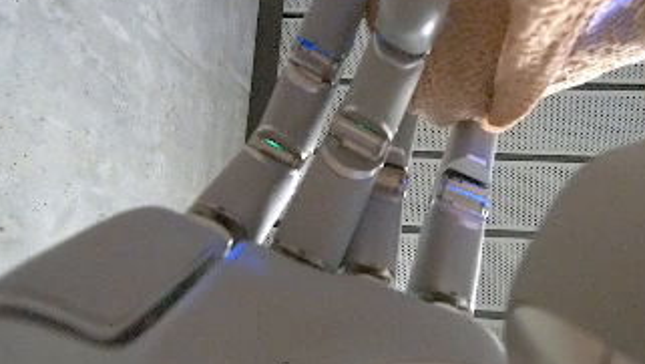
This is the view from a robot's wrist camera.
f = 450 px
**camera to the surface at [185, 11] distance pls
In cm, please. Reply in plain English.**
From the lens, the surface at [185, 11] is about 105.7 centimetres away.

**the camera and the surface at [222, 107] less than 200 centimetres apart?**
yes

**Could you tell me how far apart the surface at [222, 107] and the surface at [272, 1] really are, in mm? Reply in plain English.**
The surface at [222, 107] and the surface at [272, 1] are 423 millimetres apart.

